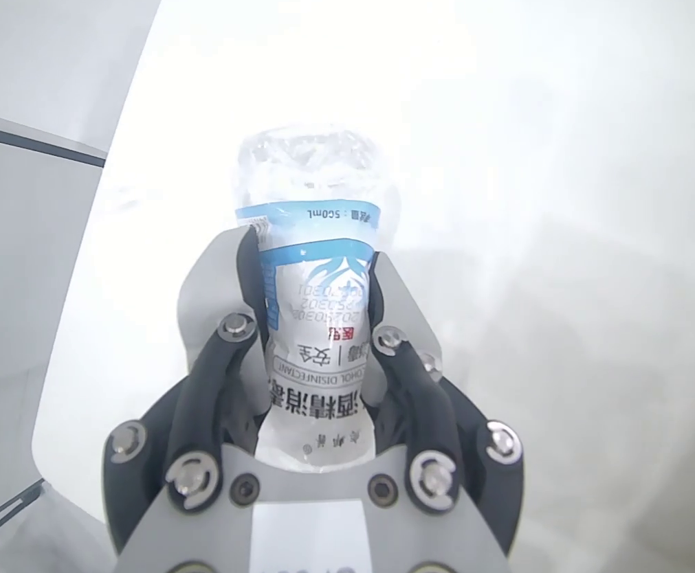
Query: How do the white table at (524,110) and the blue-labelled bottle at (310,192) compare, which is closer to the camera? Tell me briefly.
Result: The blue-labelled bottle is the nearer one.
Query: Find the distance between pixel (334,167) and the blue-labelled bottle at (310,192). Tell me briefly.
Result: Best guess: 0.014 m.
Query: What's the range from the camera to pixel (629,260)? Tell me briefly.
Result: Maybe 0.167 m.
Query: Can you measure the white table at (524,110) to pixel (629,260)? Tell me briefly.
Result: Around 0.091 m, point to point.
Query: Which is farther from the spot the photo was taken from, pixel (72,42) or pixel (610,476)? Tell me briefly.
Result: It's pixel (72,42).
